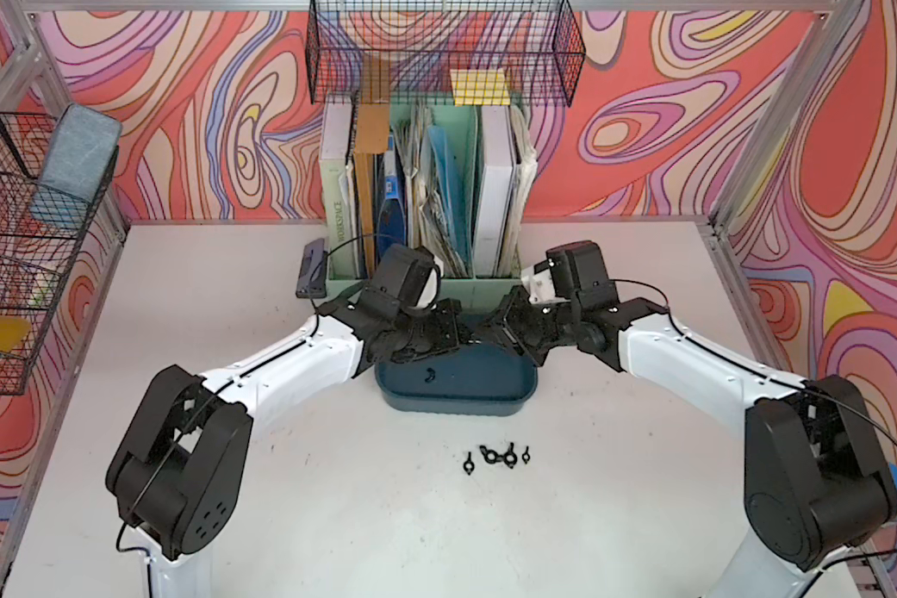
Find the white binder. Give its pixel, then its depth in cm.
(495, 165), 93.7 cm
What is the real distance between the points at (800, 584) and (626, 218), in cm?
83.6
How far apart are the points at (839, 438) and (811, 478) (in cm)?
6.4
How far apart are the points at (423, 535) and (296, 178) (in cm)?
67.2
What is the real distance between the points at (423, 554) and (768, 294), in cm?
77.0
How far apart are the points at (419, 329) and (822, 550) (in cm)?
44.2
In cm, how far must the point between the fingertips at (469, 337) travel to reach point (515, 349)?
7.8
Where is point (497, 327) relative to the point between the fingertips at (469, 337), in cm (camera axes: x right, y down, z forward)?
2.6, -2.0, -8.5
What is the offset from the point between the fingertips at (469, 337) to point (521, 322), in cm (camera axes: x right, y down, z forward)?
5.8, -2.6, -8.0
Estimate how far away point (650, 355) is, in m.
0.627
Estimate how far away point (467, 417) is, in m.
0.961
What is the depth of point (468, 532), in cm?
86.3
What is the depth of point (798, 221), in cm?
103.9
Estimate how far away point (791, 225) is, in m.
1.062
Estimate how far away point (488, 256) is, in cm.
107.6
